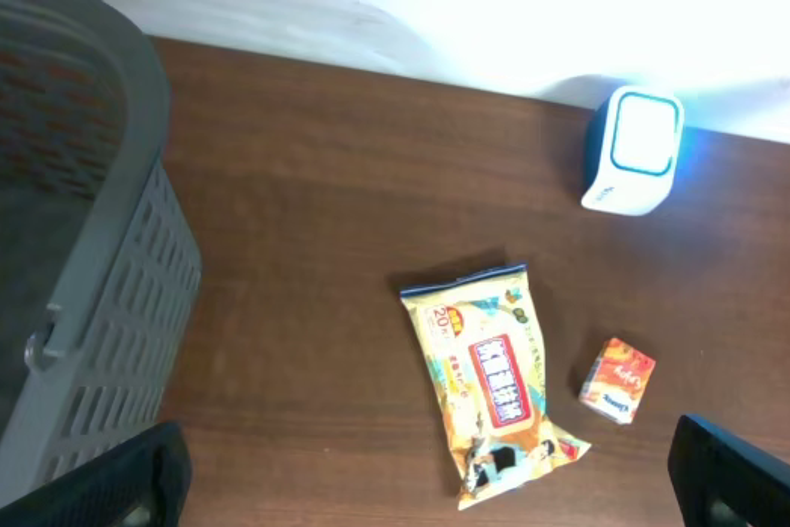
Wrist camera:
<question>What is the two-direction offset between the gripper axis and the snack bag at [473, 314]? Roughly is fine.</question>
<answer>Shift 4 centimetres right and 18 centimetres down.</answer>
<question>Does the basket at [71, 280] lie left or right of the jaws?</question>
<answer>Left, I think.</answer>
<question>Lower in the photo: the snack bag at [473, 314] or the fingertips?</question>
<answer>In the photo, the fingertips appear lower than the snack bag at [473, 314].</answer>
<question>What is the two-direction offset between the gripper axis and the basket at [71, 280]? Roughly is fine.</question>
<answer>Go 15 centimetres left and 2 centimetres down.</answer>
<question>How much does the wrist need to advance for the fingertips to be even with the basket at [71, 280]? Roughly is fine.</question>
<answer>11 centimetres forward.</answer>
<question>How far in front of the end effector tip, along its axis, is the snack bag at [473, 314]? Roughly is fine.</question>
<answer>Something like 36 centimetres.</answer>
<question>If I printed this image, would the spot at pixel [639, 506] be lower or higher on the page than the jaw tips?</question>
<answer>The spot at pixel [639, 506] is lower in the image.</answer>
